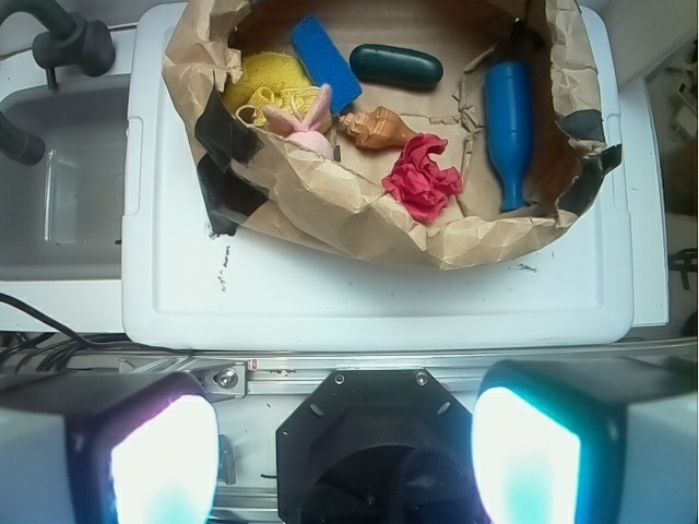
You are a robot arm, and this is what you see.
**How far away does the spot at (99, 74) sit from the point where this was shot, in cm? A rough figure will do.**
34 cm

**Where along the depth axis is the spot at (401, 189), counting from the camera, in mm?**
263 mm

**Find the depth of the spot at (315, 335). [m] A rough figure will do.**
0.29 m

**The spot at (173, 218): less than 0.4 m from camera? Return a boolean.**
true

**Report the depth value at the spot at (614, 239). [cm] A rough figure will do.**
29 cm

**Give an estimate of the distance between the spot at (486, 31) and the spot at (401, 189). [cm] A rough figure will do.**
16 cm

